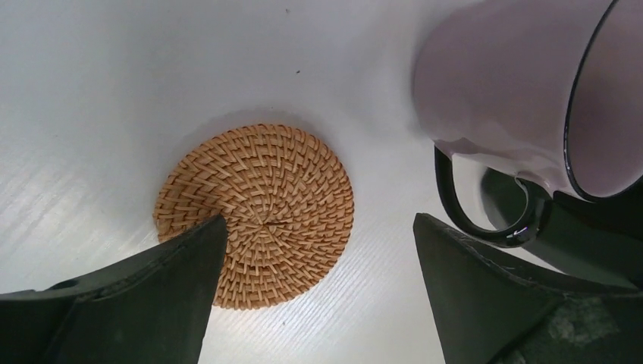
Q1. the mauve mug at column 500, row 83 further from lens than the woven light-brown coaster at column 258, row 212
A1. no

